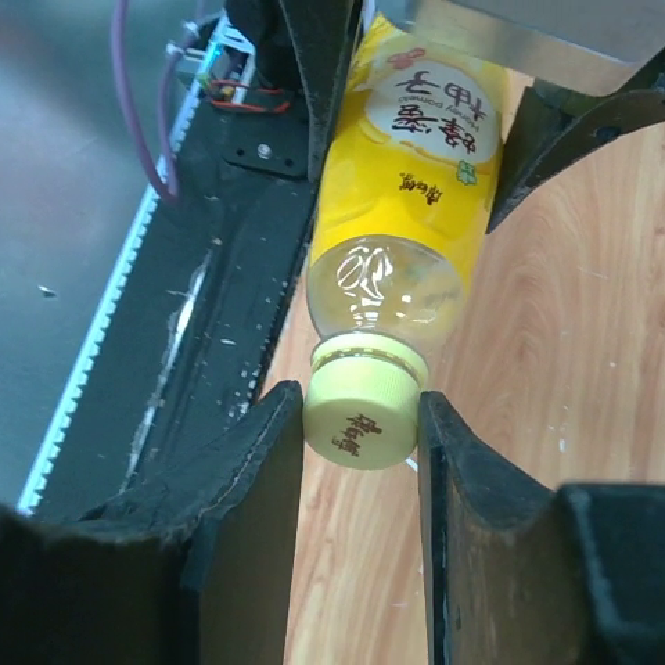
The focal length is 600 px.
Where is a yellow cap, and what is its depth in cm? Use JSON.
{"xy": [367, 380], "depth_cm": 13.9}
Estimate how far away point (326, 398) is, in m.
0.138
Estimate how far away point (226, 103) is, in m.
0.482
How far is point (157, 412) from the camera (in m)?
0.415
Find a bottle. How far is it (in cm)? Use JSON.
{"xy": [409, 179], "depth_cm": 17.3}
